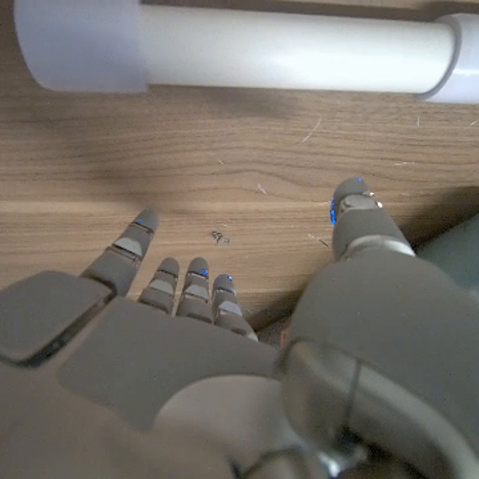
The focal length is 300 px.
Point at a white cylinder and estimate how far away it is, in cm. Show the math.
Position in the image: (208, 47)
Opposite edges: (141, 44), (450, 60)
Size in pixels = sqrt((450 - 141)**2 + (60 - 44)**2) = 309 px
True size ~ 13.4 cm
Distance from the camera = focal length * true size / size in pixels = 300 * 13.4 / 309 = 13.0 cm
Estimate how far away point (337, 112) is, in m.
0.181
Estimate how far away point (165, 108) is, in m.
0.169
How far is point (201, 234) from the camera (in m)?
0.277
